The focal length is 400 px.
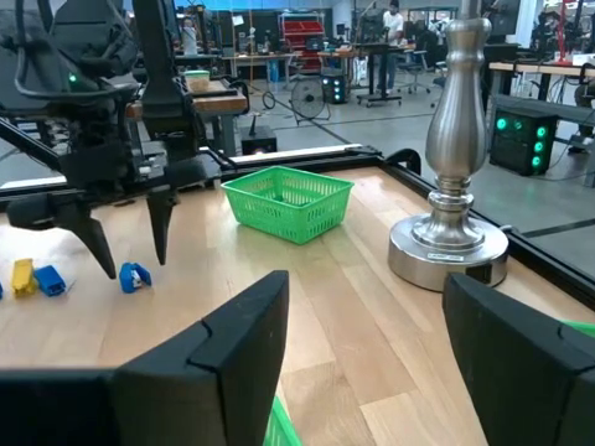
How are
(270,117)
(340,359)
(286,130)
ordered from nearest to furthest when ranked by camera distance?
1. (340,359)
2. (286,130)
3. (270,117)

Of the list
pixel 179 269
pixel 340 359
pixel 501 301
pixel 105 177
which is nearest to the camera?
pixel 501 301

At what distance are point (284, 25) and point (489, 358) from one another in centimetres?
445.1

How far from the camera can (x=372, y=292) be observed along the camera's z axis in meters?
0.397

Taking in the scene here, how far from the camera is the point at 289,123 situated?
4.037m

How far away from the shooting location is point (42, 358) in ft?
1.146

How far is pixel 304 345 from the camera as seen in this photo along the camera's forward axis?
1.102 ft

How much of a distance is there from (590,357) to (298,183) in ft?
1.799

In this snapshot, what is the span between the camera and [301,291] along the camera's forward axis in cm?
40.8

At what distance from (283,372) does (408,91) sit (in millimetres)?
5279

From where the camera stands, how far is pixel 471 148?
0.368 m

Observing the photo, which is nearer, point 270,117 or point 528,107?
point 528,107

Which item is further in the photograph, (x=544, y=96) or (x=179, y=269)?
(x=544, y=96)

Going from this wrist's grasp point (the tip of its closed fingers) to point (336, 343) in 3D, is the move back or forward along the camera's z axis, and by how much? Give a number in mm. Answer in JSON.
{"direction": "forward", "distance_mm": 226}

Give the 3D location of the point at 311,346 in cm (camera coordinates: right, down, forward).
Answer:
(1.2, 10.2, 33.4)

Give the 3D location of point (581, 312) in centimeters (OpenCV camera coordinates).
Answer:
(25.5, 8.1, 33.7)

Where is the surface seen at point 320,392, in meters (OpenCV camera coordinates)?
(0.017, 0.122, 0.289)

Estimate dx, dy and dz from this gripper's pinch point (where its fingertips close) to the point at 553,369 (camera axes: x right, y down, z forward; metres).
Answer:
(0.019, 0.004, -0.049)

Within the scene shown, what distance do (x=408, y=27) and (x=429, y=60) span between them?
51.6 cm

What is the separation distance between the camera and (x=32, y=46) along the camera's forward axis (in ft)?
1.211

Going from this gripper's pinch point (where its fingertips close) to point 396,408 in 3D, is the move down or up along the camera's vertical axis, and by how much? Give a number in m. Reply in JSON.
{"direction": "down", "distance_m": 0.108}

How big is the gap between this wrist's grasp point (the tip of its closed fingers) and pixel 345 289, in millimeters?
304

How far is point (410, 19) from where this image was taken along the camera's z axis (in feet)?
14.494

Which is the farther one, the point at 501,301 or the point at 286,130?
the point at 286,130

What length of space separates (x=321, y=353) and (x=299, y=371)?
0.97 inches

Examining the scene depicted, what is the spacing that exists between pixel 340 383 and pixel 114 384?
0.282 meters

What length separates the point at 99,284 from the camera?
17.82 inches
